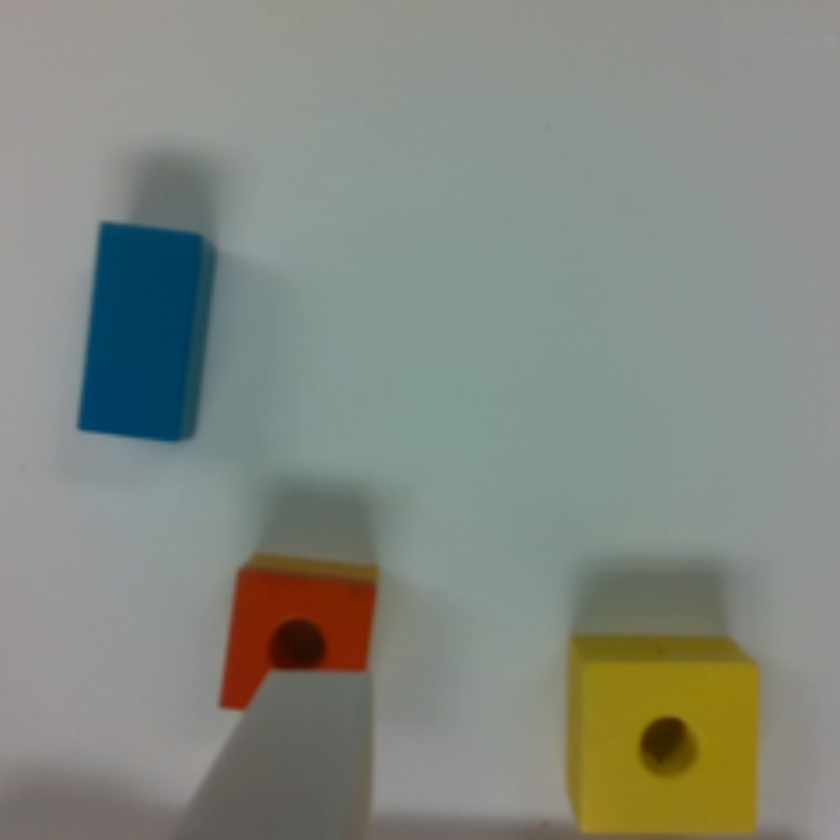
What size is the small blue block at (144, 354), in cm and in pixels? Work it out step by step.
Real size ≈ 6.0 cm
Edge pixels: (135, 436), (159, 228)
Size in pixels = √((159 − 135)² + (436 − 228)²) = 209 px
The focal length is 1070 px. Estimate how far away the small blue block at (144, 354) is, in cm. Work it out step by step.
Distance from the camera = focal length × real size / size in pixels = 1070 × 6.0 / 209 = 30.7 cm
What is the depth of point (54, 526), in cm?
33.4
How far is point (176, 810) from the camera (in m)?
0.337
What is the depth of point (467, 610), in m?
0.335
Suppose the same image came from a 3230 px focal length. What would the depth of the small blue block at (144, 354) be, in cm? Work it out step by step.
Distance from the camera = focal length × real size / size in pixels = 3230 × 6.0 / 209 = 92.7 cm
